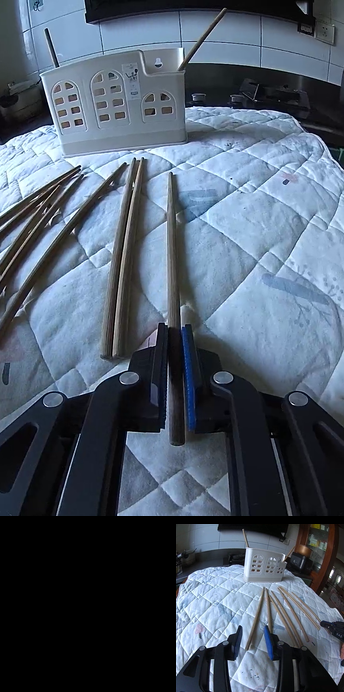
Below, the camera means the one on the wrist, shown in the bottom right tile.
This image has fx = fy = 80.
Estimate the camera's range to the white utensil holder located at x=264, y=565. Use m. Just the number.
0.286
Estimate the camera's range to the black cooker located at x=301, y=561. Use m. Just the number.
0.772
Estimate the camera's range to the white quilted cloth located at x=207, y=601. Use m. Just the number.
0.198
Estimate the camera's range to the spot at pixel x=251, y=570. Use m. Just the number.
0.290
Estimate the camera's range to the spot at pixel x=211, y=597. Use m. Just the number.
0.214
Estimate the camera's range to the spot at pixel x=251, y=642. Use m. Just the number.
0.148
